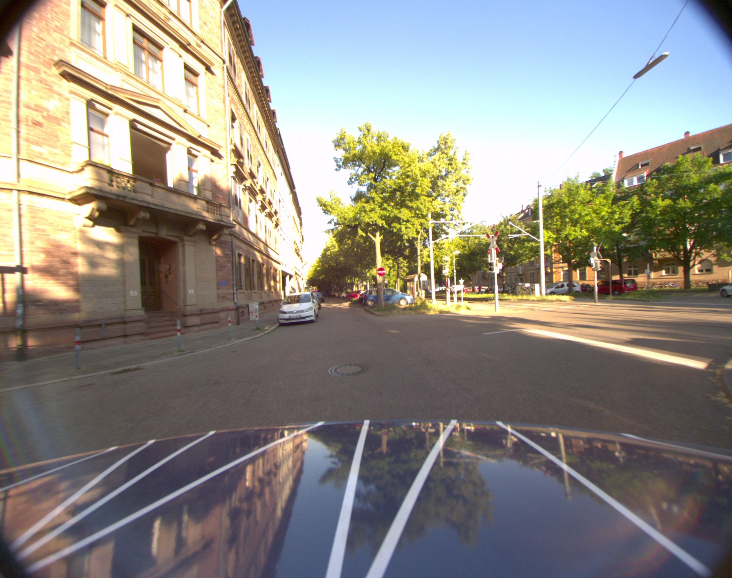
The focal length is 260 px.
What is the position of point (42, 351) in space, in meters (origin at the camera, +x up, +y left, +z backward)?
(-1.66, 9.07, -7.18)

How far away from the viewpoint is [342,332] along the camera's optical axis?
9.99 m

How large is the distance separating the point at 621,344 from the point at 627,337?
3.78 ft

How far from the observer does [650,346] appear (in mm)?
6415

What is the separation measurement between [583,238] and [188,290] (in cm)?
3511

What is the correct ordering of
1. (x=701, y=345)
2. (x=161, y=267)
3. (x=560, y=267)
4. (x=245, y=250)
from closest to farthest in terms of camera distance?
(x=701, y=345) → (x=161, y=267) → (x=245, y=250) → (x=560, y=267)

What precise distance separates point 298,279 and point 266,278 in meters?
23.2

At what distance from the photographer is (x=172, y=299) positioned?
35.0ft

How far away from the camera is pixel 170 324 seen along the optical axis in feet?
35.0

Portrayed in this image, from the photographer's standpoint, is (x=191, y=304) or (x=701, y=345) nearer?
(x=701, y=345)

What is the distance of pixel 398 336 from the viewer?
8.50 m

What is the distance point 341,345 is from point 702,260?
45320 millimetres

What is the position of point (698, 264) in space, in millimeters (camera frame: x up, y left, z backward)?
(3177, -38392, -29820)

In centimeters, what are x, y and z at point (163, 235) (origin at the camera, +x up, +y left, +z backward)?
(216, 786, -989)

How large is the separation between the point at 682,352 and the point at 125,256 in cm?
1577

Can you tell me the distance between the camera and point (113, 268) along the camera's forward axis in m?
8.53

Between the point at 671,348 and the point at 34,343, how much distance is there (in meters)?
16.5

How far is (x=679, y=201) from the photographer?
26858 mm

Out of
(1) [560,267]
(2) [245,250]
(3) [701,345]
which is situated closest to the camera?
(3) [701,345]

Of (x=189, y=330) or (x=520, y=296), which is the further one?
(x=520, y=296)

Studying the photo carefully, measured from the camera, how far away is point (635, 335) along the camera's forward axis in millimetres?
7609

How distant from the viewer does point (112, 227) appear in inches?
335
